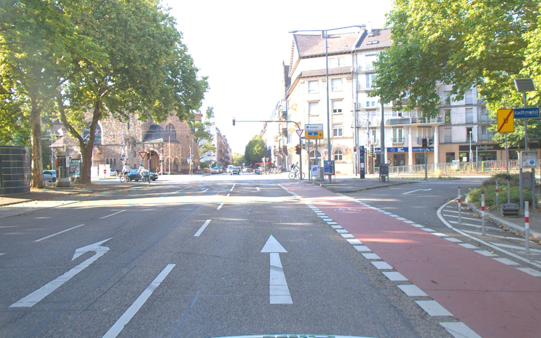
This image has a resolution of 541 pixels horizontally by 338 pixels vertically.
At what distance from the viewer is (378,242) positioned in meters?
9.05

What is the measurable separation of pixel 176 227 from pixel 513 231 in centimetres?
788

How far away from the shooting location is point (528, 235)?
32.3 feet

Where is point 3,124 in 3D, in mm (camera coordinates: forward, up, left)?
(36940, 3269, 22006)

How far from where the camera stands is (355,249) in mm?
8278

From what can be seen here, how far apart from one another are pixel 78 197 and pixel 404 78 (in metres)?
20.9

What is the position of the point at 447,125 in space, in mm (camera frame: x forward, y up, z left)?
(71527, 6102, -27173)

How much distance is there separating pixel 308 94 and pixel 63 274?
7037cm

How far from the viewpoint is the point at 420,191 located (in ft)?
75.4

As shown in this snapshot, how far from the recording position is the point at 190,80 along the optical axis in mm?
41327

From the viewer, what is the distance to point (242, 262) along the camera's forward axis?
719 centimetres

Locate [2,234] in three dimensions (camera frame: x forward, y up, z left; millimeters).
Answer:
(10919, -1557, 6529)

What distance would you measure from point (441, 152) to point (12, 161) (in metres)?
61.4

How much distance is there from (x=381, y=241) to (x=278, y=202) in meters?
9.32

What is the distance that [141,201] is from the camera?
69.6 feet

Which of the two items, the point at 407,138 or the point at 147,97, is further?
the point at 407,138

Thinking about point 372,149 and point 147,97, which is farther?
point 372,149

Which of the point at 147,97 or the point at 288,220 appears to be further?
the point at 147,97

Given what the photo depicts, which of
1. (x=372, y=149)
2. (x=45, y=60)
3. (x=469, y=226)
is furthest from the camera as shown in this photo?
(x=372, y=149)

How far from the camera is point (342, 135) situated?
7309 centimetres

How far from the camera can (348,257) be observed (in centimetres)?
769

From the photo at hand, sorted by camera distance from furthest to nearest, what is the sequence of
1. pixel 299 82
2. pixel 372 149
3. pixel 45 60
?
pixel 299 82 → pixel 372 149 → pixel 45 60

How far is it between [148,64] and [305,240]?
25.3 metres
